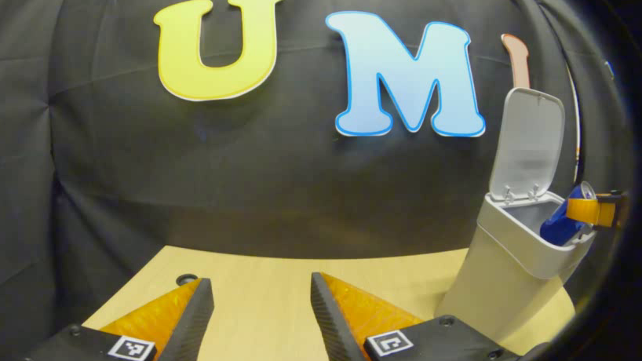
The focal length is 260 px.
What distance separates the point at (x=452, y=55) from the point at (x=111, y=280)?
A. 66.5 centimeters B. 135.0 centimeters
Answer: B
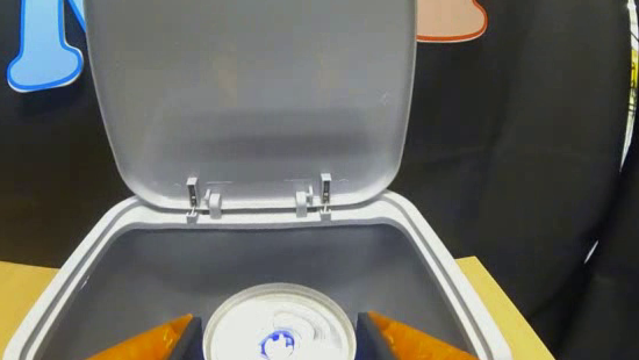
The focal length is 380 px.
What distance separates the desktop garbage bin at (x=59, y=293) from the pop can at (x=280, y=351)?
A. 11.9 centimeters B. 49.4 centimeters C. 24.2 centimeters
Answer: A
